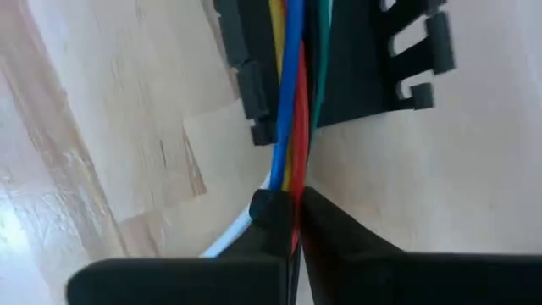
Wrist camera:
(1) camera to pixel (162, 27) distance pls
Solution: 11.0 centimeters or so.
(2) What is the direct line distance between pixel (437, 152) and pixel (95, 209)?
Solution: They're about 14.4 centimeters apart.
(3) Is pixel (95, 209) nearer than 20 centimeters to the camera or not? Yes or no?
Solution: yes
